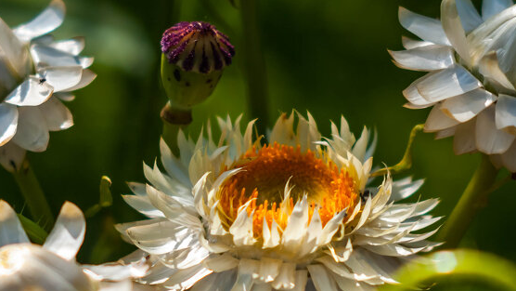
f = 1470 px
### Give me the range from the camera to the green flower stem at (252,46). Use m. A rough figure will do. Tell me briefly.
Depth: 0.26 m.

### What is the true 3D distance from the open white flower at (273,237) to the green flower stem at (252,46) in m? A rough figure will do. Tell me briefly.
About 0.05 m, straight-line.

